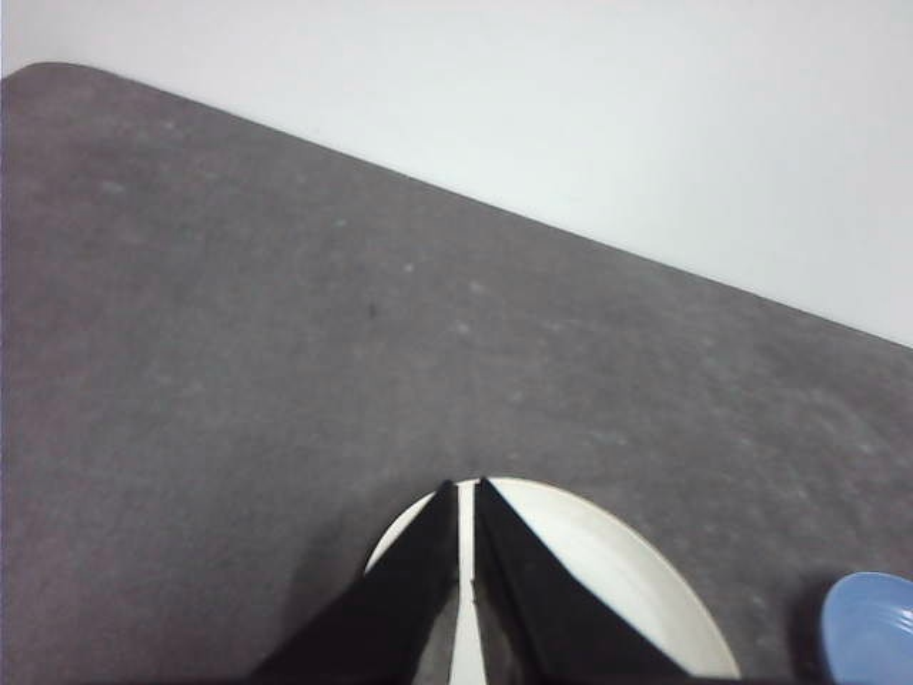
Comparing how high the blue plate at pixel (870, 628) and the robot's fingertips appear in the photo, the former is lower.
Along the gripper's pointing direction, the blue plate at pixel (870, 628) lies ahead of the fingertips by 22.5 centimeters.
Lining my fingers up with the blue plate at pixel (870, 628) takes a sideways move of 26.1 centimeters right.
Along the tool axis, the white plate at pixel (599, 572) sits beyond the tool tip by 20.0 centimeters.
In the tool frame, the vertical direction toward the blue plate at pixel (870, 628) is down.
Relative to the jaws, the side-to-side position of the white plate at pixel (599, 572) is 7.5 centimeters right.
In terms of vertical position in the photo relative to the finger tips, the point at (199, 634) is further down.
